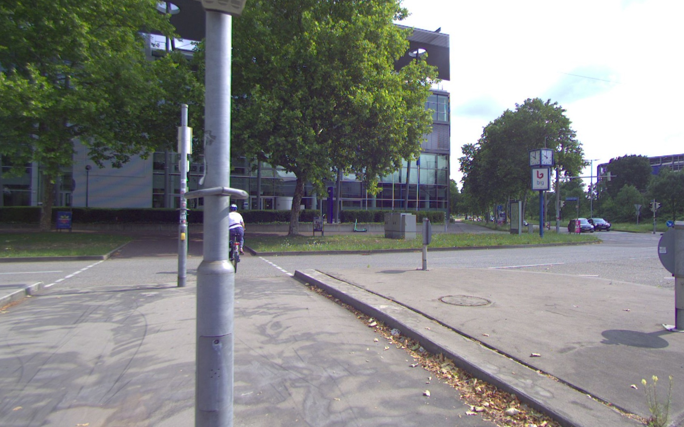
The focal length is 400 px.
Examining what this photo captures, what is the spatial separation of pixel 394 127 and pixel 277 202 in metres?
25.6

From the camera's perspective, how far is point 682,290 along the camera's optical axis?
7.25m

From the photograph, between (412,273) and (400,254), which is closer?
(412,273)

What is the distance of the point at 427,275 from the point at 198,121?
1769 cm

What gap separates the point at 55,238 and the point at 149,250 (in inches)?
238

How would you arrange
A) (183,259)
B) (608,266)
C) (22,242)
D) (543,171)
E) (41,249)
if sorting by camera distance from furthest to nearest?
(543,171) → (22,242) → (41,249) → (183,259) → (608,266)

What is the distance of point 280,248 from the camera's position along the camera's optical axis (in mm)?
10377

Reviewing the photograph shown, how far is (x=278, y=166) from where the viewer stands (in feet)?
144

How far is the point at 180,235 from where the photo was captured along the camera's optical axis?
22.7m

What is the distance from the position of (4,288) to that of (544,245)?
68.4ft

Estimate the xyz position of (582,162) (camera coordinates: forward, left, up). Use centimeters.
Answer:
(4744, -2874, 588)

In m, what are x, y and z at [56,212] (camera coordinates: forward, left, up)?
(25.88, 18.27, 0.10)

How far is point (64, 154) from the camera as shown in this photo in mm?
16356

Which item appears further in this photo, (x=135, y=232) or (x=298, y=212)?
(x=298, y=212)

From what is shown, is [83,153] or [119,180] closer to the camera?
[83,153]

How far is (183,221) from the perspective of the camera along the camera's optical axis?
28.4m

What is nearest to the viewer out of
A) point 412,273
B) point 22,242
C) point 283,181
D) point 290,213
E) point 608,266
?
point 412,273

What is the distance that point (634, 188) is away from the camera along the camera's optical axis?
238 feet

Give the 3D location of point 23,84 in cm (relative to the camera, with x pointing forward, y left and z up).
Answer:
(1552, 1228, 479)

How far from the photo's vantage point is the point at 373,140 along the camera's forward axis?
22.2 m

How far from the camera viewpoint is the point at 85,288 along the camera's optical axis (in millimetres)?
7600

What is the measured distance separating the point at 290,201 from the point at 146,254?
29409 mm

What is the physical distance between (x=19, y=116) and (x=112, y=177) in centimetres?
2073
